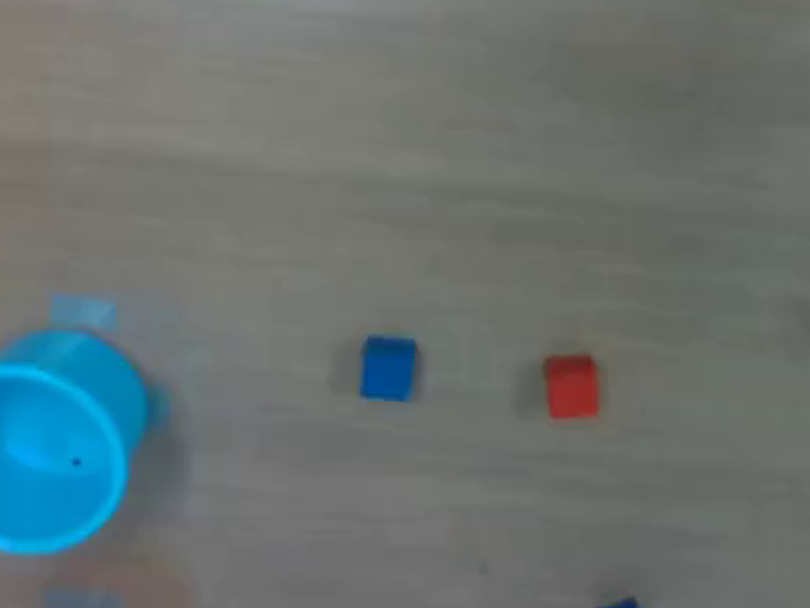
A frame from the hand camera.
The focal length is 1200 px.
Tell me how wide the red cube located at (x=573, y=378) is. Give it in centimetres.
2.6 cm
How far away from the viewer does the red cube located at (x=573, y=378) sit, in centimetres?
61.4 cm
